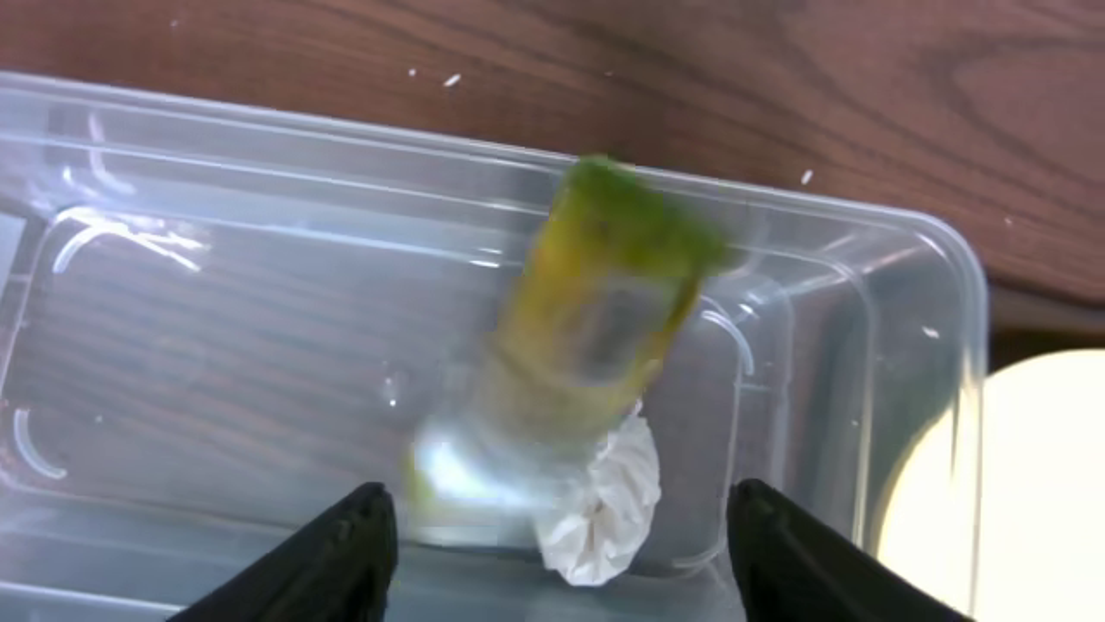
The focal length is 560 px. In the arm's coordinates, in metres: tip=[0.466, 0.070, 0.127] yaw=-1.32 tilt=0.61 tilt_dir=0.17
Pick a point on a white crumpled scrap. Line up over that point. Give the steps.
White crumpled scrap: pixel (599, 508)
Spot straight below the gripper: (534, 447)
Gap right in the picture ~ 0.022 m
Gap up in the picture ~ -0.018 m
Picture right, in the arm's axes = (cos(yaw), sin(yaw)) = (cos(-1.32), sin(-1.32)) = (0.248, -0.969)
Picture up, in the arm's axes = (-sin(yaw), cos(yaw)) = (0.969, 0.248)
Move = gap right * picture right + gap up * picture up = 0.022 * (0.248, -0.969) + (-0.018) * (0.969, 0.248) = (-0.012, -0.026) m
New position = tip + move = (0.466, 0.070) + (-0.012, -0.026) = (0.454, 0.044) m
Length of the move = sqrt((-0.012)**2 + (-0.026)**2) = 0.029 m
Lined up before the move (within 0.02 m)? 0.029 >= 0.02, so no
